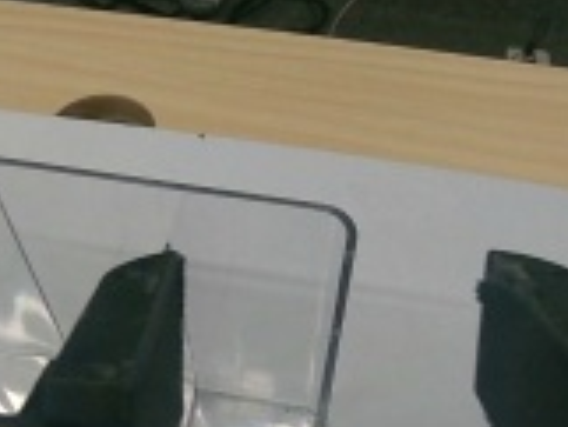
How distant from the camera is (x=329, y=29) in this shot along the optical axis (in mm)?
1353

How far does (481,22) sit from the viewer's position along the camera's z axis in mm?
1373

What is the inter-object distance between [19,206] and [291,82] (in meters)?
0.21

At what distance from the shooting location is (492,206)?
0.970 feet

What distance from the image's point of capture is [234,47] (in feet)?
1.26

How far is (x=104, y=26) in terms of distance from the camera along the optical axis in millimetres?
392

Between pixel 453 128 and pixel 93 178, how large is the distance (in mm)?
223

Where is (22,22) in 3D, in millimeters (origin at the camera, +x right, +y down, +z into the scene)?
(-133, -96, 393)

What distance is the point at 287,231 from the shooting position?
6.59 inches

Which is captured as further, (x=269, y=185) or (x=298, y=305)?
(x=269, y=185)

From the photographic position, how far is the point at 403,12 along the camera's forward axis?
138.9 centimetres

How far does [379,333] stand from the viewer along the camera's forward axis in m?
0.26

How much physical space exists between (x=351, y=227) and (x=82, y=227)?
6.4 cm

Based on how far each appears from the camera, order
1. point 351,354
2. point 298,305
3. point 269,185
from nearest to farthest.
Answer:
point 298,305 < point 351,354 < point 269,185

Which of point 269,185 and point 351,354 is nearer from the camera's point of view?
point 351,354

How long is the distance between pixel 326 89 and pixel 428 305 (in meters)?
0.14

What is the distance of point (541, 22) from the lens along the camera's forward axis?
1374 millimetres

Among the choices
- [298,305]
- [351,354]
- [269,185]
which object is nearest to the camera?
[298,305]

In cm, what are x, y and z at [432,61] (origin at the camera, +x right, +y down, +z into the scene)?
(7.2, -7.3, 38.1)

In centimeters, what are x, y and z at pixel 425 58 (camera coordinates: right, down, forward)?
(6.8, -7.5, 38.2)
